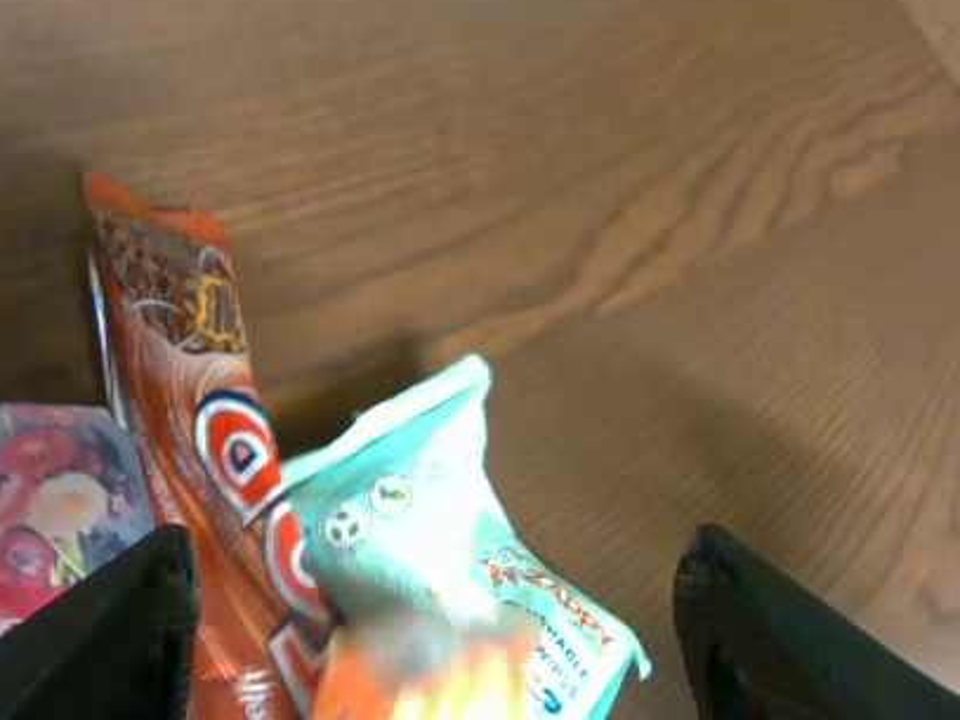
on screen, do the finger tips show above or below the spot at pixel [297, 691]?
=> Above.
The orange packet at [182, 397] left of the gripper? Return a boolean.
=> True
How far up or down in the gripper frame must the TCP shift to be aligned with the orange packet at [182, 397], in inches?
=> Down: 1.5 inches.
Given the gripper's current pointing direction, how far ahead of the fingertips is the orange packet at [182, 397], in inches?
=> About 3.8 inches.
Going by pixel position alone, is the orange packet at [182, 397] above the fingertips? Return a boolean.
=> True.
